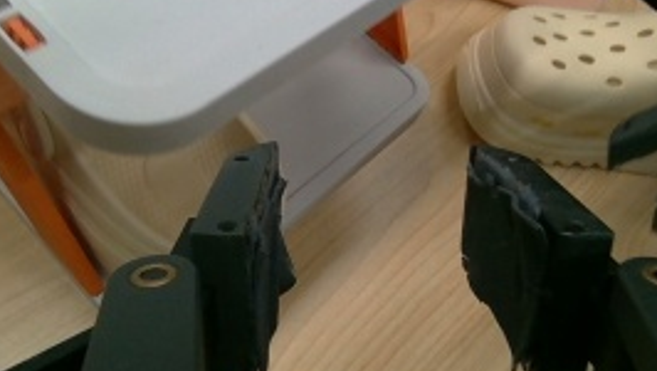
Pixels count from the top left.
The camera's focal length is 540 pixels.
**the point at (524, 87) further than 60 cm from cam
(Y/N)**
N

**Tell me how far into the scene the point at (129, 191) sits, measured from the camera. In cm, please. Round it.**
about 23 cm

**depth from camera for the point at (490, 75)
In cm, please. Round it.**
about 33 cm

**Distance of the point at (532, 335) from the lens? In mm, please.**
about 81 mm

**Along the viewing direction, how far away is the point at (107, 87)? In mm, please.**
about 106 mm

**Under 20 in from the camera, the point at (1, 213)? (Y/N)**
Y

